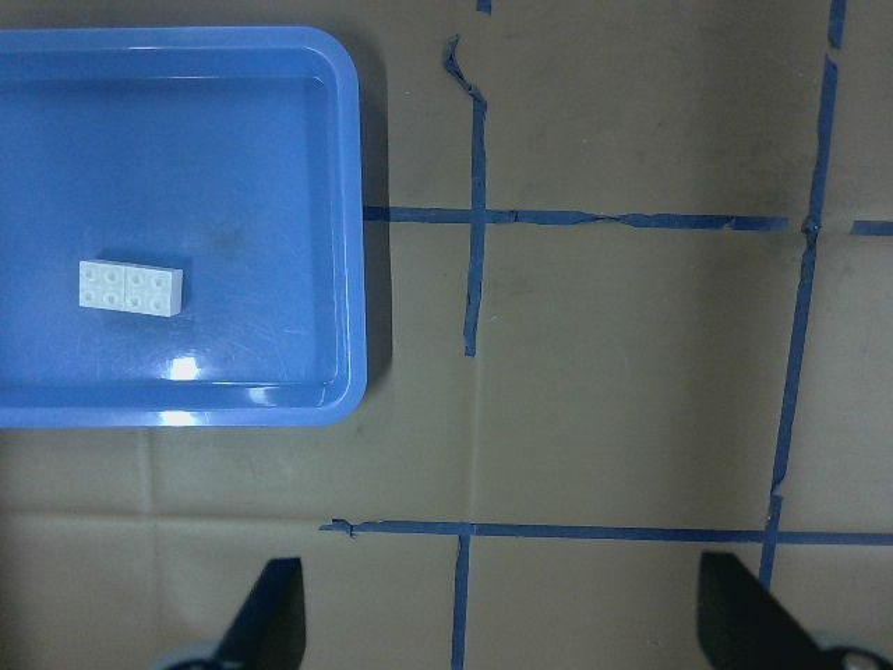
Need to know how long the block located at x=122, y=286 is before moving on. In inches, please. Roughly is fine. 3 in
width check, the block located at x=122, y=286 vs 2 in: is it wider no
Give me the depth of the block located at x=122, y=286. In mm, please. 450 mm
